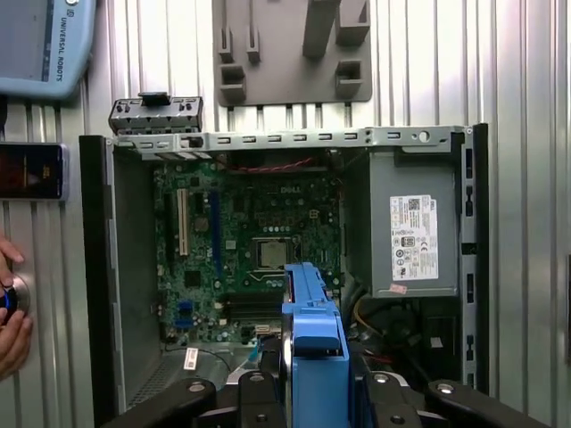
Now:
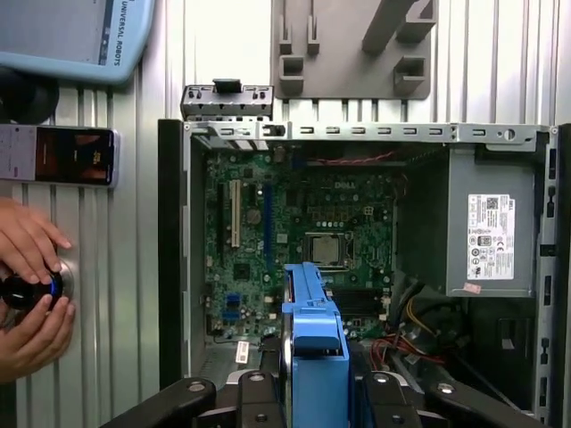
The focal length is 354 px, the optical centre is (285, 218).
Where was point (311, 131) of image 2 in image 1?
[228, 141]
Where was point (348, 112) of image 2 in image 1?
[293, 117]
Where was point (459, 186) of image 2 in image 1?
[380, 189]
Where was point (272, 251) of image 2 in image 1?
[222, 257]
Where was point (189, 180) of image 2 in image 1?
[114, 194]
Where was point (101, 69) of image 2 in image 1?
[44, 86]
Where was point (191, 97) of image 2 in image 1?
[119, 111]
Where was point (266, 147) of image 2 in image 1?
[207, 156]
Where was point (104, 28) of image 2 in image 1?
[46, 44]
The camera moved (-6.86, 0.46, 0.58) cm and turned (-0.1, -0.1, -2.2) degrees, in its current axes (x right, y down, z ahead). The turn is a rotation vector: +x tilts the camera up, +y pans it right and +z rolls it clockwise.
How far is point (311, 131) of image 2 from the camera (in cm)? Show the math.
Same point in image 1: (228, 141)
Lens distortion: small
Corrected for the turn = (228, 141) rotated by (0.1, 0.1, 2.2) degrees = (232, 138)
Shift in x = 232 − 311 = -79 px
Pixels from centre = 232 − 285 = -53 px
Depth = (focal length × move right − pixels from centre × move ahead) ÷ shift = (354 × (-6.86) − (-53) × 0.58) ÷ (-79) = (-2428.44 − (-30.74)) ÷ (-79) = -2397.7 ÷ (-79) = 30.4 cm
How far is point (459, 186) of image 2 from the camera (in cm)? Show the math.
Same point in image 1: (380, 189)
Lens distortion: small
Corrected for the turn = (380, 189) rotated by (0.1, 0.1, 2.2) degrees = (382, 192)
Shift in x = 382 − 459 = -77 px
Pixels from centre = 382 − 285 = 97 px
Depth = (focal length × move right − pixels from centre × move ahead) ÷ shift = (354 × (-6.86) − 97 × 0.58) ÷ (-77) = (-2428.44 − 56.26) ÷ (-77) = -2484.7 ÷ (-77) = 32.3 cm
